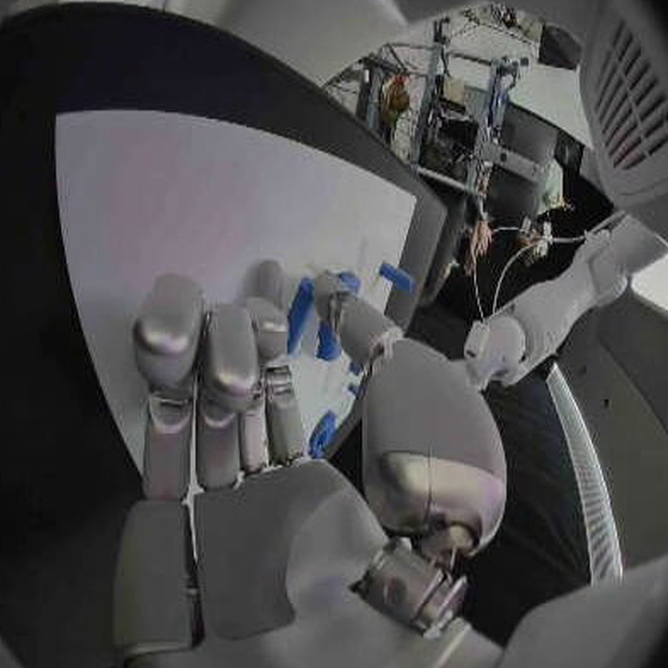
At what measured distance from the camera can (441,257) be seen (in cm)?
134.4

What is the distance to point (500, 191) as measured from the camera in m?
0.95

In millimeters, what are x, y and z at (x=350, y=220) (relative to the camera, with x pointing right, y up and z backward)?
(16, 80, -191)

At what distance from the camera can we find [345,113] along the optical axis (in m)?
0.14

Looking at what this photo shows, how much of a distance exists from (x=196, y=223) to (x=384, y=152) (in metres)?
0.19

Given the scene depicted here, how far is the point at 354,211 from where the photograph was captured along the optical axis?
0.624 feet

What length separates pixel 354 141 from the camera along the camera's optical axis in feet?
0.51

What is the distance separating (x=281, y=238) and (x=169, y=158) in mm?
78

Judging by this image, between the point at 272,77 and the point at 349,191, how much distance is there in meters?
0.10

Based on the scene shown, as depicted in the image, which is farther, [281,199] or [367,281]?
[367,281]

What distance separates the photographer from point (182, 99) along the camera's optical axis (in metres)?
0.06

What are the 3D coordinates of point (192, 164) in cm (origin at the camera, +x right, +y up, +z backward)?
(-5.7, 5.7, -7.3)

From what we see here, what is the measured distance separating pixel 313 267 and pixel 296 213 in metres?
0.04

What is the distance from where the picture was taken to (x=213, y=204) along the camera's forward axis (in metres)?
0.09

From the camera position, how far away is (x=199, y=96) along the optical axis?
62mm

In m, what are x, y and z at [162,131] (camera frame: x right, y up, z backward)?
(-0.063, 0.062, -0.056)

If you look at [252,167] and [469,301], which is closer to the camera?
[252,167]

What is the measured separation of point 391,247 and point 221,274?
249mm

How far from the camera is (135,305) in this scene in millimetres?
74

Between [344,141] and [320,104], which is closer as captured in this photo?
[320,104]

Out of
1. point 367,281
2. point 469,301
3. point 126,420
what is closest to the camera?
point 126,420

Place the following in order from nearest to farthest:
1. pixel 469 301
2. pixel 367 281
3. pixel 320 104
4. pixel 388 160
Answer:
pixel 320 104
pixel 388 160
pixel 367 281
pixel 469 301

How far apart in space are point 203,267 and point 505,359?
1.515 ft
